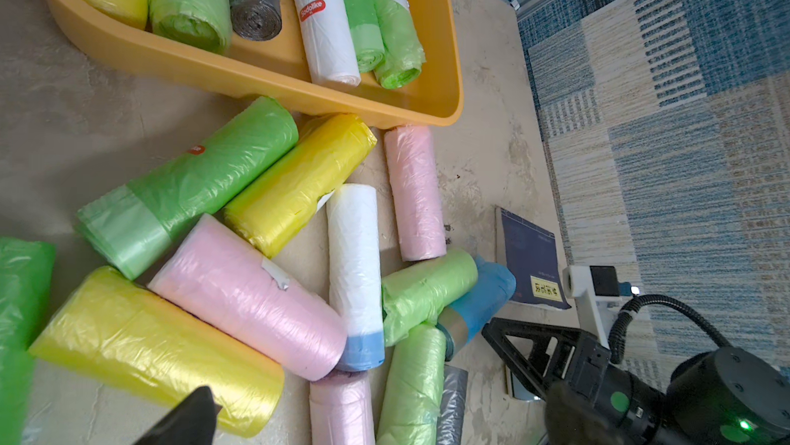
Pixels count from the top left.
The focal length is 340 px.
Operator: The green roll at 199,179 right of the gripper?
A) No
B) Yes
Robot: A)
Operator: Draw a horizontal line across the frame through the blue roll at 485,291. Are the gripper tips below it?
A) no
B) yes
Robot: B)
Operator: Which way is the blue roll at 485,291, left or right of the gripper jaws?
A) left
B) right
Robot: B)
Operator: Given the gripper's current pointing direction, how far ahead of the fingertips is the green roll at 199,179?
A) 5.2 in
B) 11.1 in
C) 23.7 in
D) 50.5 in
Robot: A)
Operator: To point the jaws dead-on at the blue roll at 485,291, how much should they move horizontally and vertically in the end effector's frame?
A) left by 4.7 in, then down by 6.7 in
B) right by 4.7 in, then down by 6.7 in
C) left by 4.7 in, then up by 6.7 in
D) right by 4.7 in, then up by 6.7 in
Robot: B)
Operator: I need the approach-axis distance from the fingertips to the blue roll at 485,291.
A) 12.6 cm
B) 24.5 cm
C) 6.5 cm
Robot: B)
